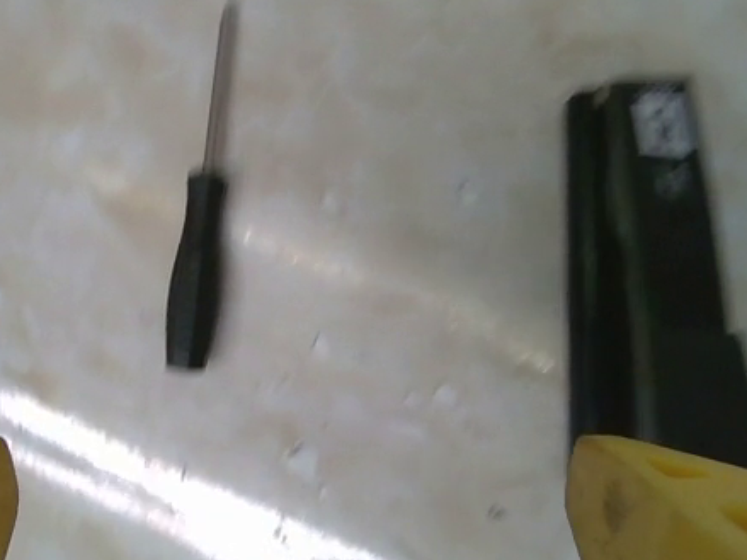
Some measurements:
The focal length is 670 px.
The gap between the jaw tips and the screwdriver seen at <199, 261> is about 16.1 cm.
The gap between the jaw tips and the black stapler seen at <654, 278> is about 14.8 cm.
